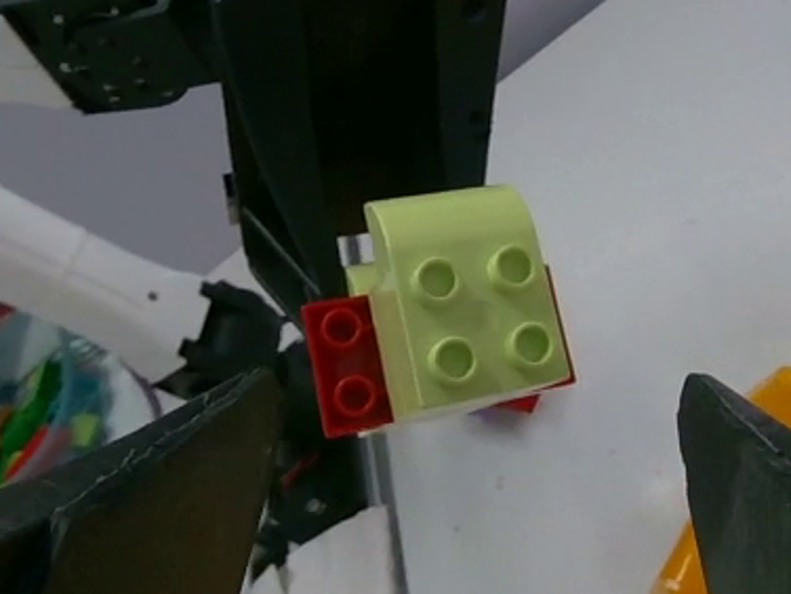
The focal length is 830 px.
- To carry something from the red lego seen at (337, 325) over to the yellow-green lego seen at (459, 283), which direction in the camera image does the arm travel, left or right?
= right
- Moving the center of a region of interest from the red lego seen at (337, 325) over to the yellow-green lego seen at (459, 283), is the horizontal move to the right or left?
= right
